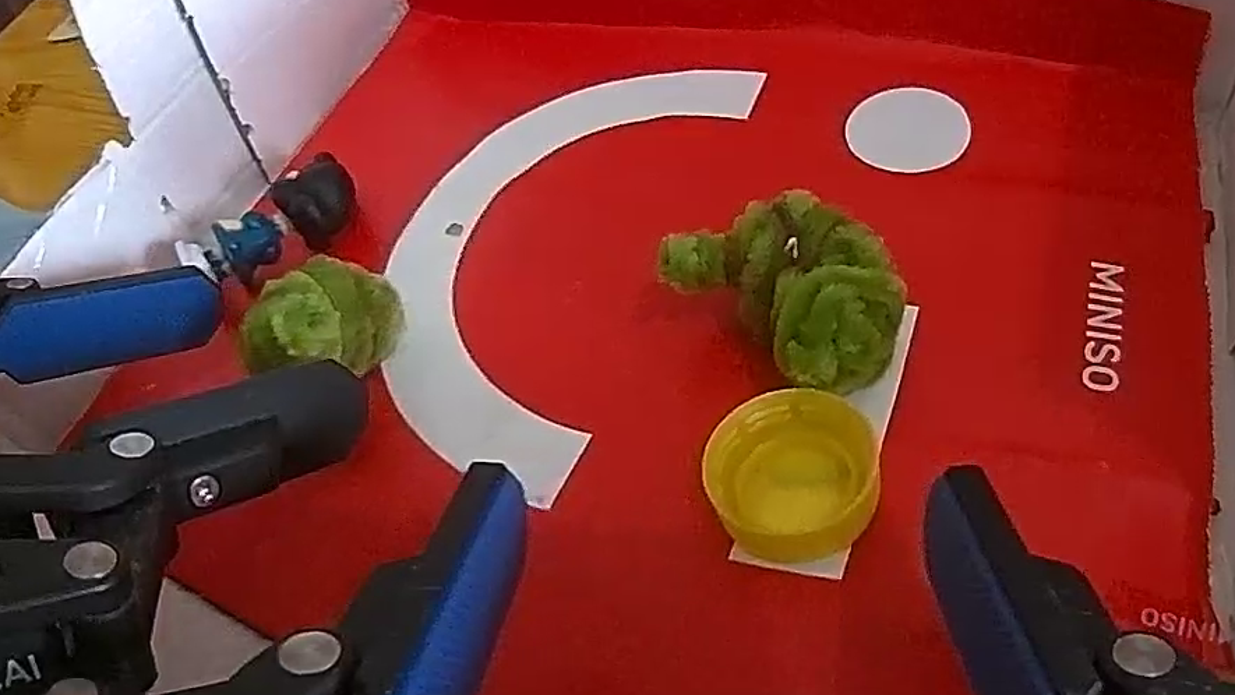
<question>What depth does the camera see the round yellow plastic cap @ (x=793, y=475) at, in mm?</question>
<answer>148</answer>
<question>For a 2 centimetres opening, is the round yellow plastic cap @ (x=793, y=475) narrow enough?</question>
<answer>no</answer>
